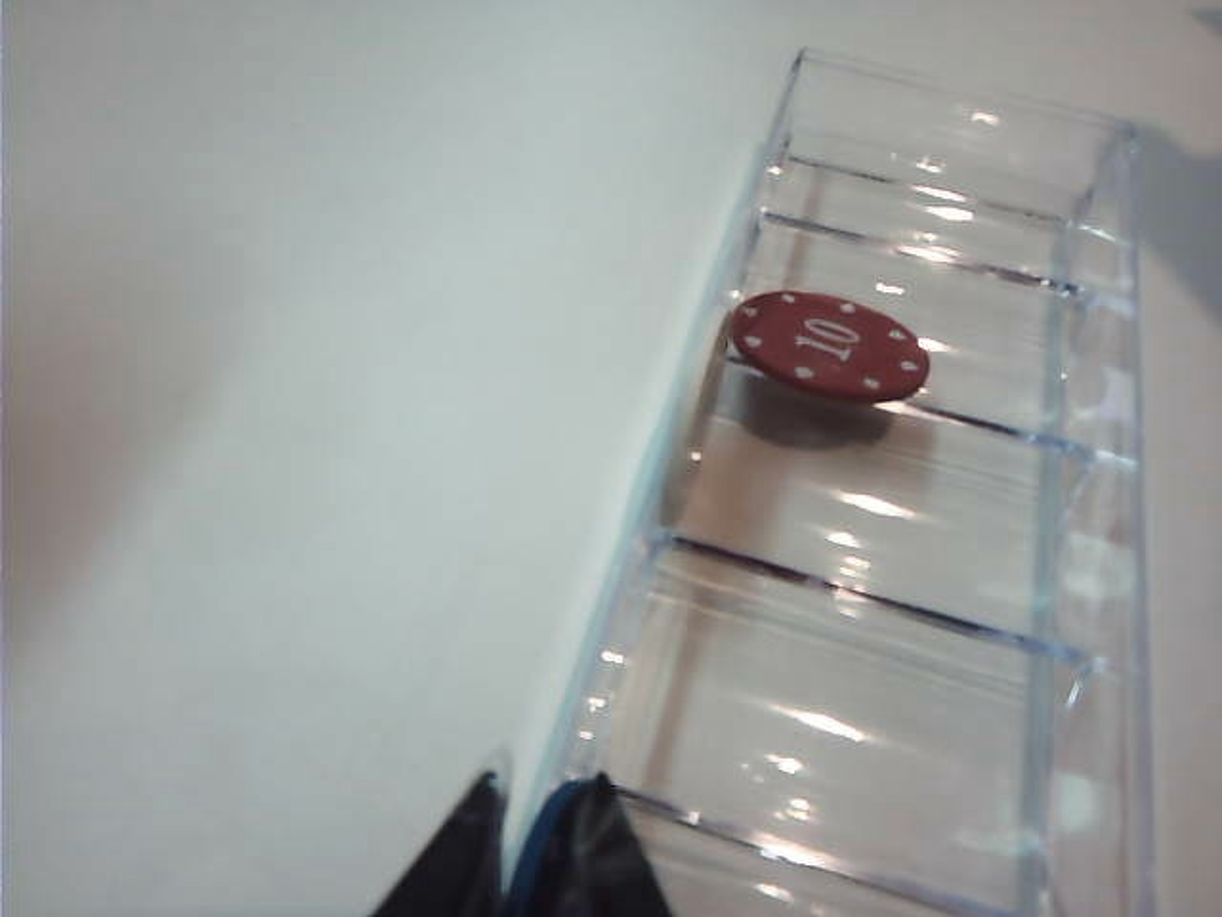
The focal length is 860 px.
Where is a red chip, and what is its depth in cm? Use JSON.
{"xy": [833, 348], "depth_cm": 16.4}
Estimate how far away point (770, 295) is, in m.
0.178
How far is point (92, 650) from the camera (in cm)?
14.2
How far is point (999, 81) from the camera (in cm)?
23.8
